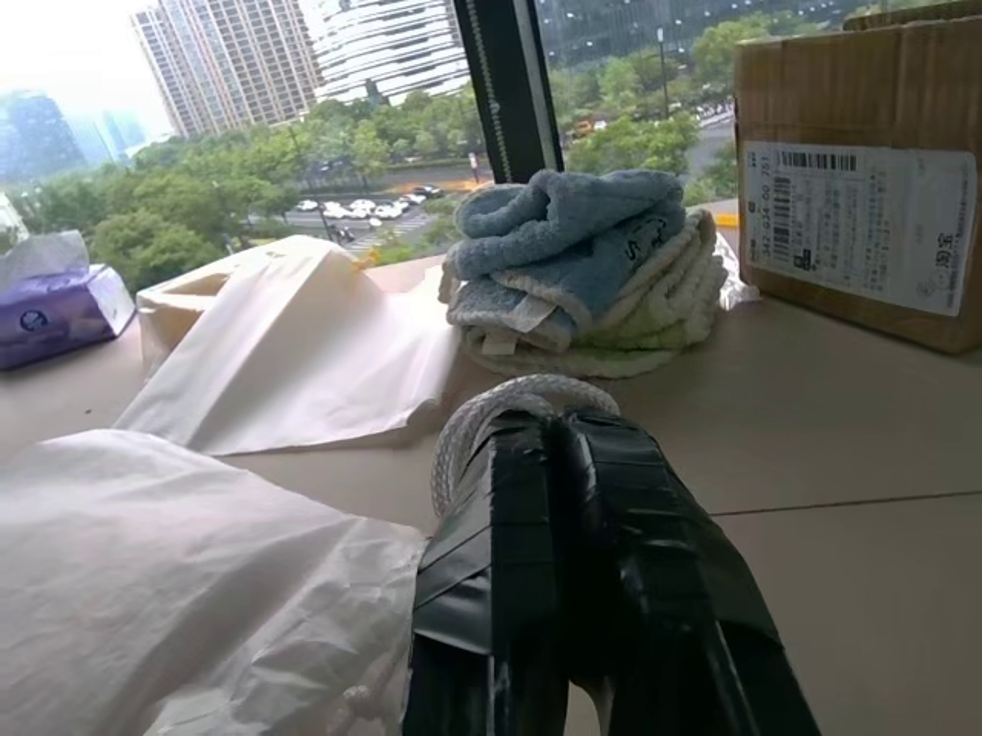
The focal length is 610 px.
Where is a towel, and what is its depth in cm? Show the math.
Position in the image: (513, 226)
Endpoints: (466, 238), (671, 175)
Size in pixels = √((671 - 466)² + (238 - 175)²) = 214 px
Physical size ≈ 11.6 cm
Distance = focal length × physical size / size in pixels = 610 × 11.6 / 214 = 33.1 cm
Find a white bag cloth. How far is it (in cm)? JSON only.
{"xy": [212, 597], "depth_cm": 15.6}
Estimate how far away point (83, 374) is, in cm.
48.2
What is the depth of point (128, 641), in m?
0.15
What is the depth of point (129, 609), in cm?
15.3
